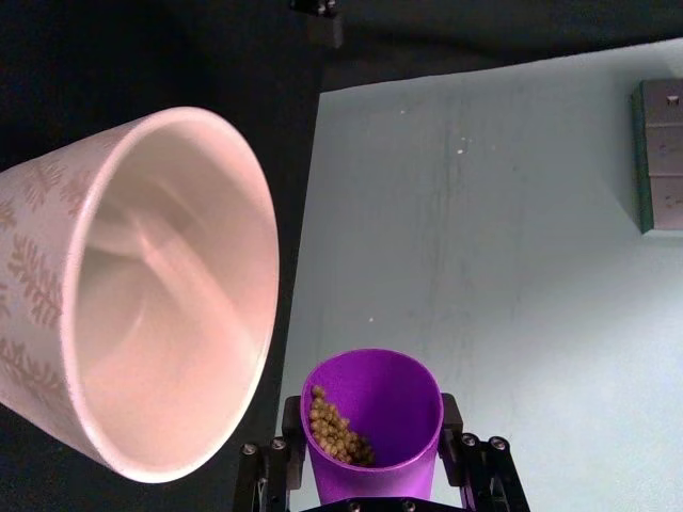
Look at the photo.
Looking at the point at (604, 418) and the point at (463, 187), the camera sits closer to the point at (604, 418).
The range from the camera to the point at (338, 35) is 242mm.
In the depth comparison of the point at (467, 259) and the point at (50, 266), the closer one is the point at (50, 266).
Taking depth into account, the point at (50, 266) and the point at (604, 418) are 737mm apart.
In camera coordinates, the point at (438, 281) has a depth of 724mm.
